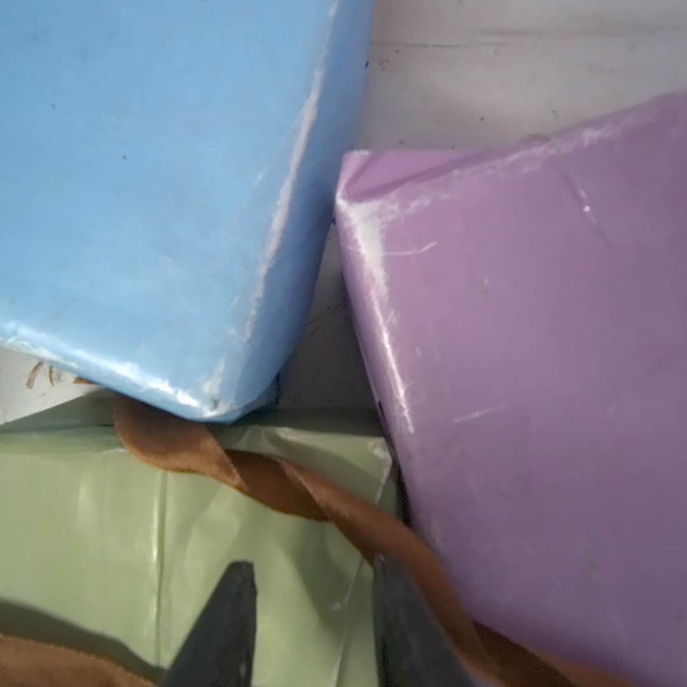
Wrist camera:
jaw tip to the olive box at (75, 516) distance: 6.7 cm.
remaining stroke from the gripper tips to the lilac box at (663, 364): 2.0 cm.
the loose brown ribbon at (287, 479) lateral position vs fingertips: 0.6 cm left.
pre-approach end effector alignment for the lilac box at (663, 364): 7.7 cm right / 4.1 cm up.
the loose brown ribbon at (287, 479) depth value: 10.9 cm.
